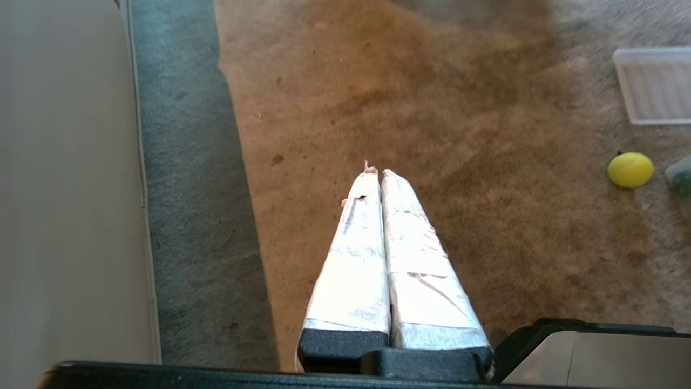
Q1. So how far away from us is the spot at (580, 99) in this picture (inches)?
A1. Around 29.3 inches.

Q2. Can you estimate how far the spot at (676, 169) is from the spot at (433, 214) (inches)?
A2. Around 18.9 inches.

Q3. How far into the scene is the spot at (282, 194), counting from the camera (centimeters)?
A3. 69.4 centimeters from the camera.

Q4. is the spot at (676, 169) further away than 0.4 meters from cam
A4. yes

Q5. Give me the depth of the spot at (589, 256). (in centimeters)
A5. Roughly 65.1 centimeters from the viewpoint.

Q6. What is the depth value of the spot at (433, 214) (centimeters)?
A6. About 67.7 centimeters from the camera.

